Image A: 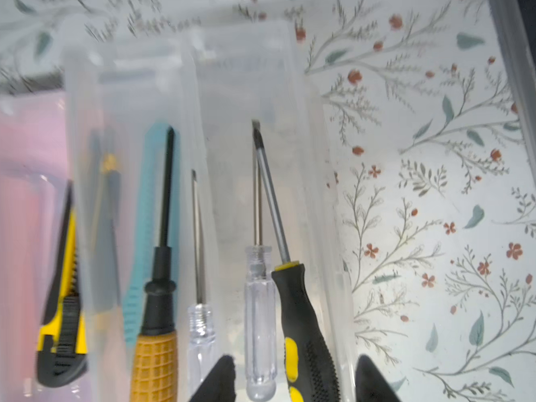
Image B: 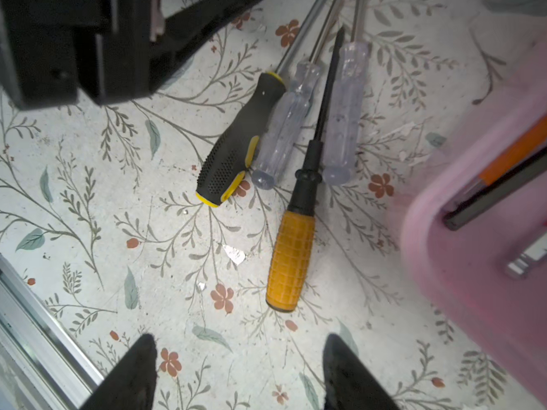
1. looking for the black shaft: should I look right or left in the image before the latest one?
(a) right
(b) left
b
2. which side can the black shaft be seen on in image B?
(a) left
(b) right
b
